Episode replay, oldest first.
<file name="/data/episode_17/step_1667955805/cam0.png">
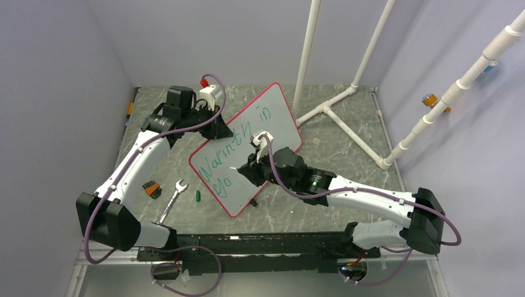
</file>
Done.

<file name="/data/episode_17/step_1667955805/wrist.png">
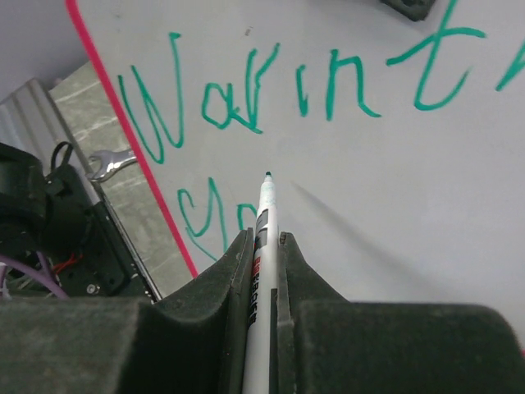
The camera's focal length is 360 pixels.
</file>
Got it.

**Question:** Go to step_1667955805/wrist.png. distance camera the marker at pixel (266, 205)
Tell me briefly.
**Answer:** About 16.2 centimetres from the camera.

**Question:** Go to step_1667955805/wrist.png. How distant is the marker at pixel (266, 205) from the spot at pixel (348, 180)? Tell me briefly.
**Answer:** They're about 6.0 centimetres apart.

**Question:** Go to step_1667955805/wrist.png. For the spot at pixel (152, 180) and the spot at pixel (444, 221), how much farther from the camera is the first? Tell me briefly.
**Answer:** The gap is 4.0 centimetres.

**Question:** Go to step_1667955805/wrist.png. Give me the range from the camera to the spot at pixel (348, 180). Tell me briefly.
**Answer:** Close to 19.7 centimetres.

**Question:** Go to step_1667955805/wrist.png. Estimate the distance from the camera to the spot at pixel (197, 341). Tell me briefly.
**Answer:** Estimated at 4.9 centimetres.

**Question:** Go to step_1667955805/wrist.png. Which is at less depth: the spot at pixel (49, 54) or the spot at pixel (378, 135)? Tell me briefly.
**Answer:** The spot at pixel (378, 135), it seems.

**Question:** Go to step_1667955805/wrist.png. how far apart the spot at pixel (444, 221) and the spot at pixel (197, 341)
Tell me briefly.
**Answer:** About 18.5 centimetres.

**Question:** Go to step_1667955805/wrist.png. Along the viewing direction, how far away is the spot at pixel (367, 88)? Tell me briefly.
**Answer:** About 16.7 centimetres.

